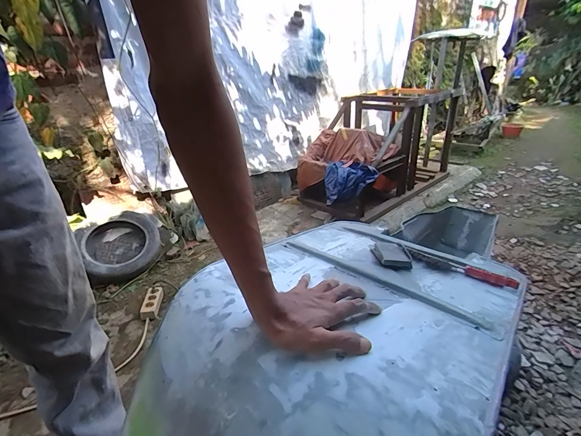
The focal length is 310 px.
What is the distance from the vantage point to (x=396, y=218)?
77.34 inches

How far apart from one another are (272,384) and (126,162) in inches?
59.77

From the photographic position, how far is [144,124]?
1565 mm

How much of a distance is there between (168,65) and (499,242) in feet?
6.05

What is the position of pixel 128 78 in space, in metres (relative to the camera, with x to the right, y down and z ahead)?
(-0.754, -0.649, 1.441)

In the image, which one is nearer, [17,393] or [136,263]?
[17,393]

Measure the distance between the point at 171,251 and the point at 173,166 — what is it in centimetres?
48.3

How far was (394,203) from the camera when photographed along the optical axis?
6.894ft

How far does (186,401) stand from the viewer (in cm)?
38.6

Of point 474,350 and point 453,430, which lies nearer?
point 453,430

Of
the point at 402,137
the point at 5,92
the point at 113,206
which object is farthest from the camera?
the point at 402,137

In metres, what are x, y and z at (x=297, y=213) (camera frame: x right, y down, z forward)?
(0.044, -0.028, 2.015)

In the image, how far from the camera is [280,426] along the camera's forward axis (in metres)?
0.33

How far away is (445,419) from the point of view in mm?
307

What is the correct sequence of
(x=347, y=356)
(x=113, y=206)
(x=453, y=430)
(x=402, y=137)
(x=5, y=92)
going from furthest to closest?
(x=402, y=137) > (x=113, y=206) > (x=5, y=92) > (x=347, y=356) > (x=453, y=430)

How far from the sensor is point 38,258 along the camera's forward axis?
48.8cm

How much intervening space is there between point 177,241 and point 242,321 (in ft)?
4.34

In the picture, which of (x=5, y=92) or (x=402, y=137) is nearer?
(x=5, y=92)

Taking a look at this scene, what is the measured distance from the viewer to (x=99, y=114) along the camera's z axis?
148.8cm

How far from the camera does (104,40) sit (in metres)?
1.34

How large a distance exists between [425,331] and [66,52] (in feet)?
5.53

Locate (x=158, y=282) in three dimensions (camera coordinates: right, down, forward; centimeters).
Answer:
(-57.5, 28.1, 134.4)

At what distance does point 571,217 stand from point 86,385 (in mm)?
2328
